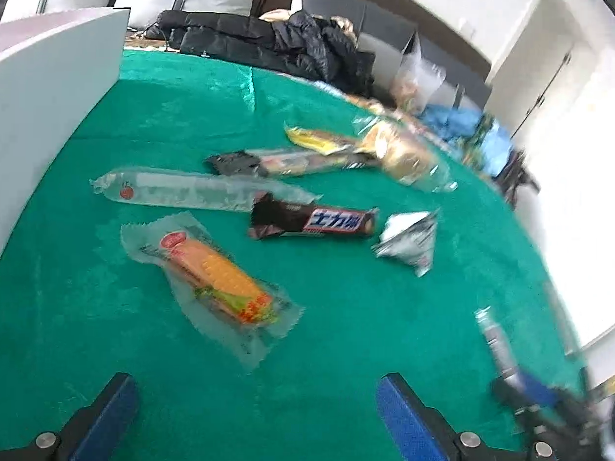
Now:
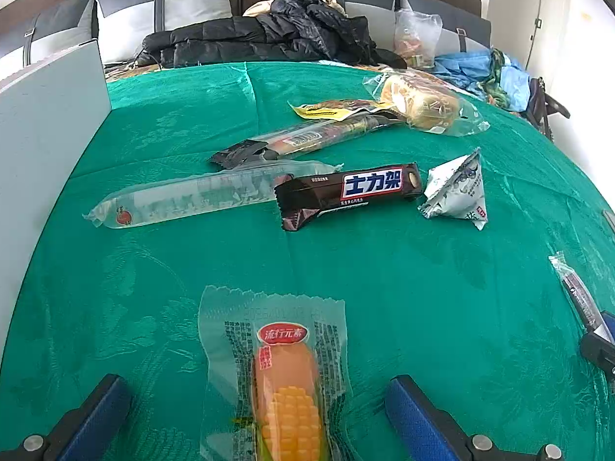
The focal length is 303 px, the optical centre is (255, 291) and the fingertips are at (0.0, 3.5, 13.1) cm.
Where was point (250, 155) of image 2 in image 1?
[244, 167]
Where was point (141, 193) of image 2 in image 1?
[144, 175]
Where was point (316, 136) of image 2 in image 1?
[303, 162]
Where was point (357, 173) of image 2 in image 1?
[326, 209]
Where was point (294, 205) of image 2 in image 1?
[265, 220]
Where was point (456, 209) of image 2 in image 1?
[404, 255]
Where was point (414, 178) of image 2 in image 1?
[370, 226]
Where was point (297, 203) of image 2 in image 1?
[268, 220]
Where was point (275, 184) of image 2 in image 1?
[254, 199]
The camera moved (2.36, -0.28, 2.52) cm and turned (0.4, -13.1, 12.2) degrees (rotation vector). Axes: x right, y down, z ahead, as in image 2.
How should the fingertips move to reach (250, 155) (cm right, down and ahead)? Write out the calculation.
Same point in image 1: (244, 167)
Lens distortion: too large to triangulate
Estimated depth: about 18.9 cm
Right of the camera: about -0.3 cm
Down from the camera: about -9.2 cm
From the fingertips = (right, down, depth) - fingertips = (-0.3, -9.2, 18.9) - (0.0, 3.5, 13.1) = (-0.3, -12.7, 5.8) cm
If I closed now, would that point be between the fingertips? no
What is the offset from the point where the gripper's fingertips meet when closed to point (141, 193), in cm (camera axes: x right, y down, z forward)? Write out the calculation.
Same point in image 1: (144, 175)
Lens distortion: large, but it mostly cancels out here
Corrected for the turn = (144, 175) rotated by (-0.4, 13.1, -12.2) degrees = (197, 202)
Parallax in x = 197 - 141 = 56 px
Pixels from centre = 197 - 255 = -58 px
Depth = (focal length * move right - pixels from centre * move ahead) / parallax = (303 * 2.36 - (-58) * 2.52) / 56 = (715.08 - (-146.16)) / 56 = 861.24 / 56 = 15.4 cm
Right of the camera: about -6.4 cm
Down from the camera: about -5.5 cm
From the fingertips = (right, down, depth) - fingertips = (-6.4, -5.5, 15.4) - (0.0, 3.5, 13.1) = (-6.4, -9.0, 2.3) cm
If I closed now, would that point be between the fingertips? no
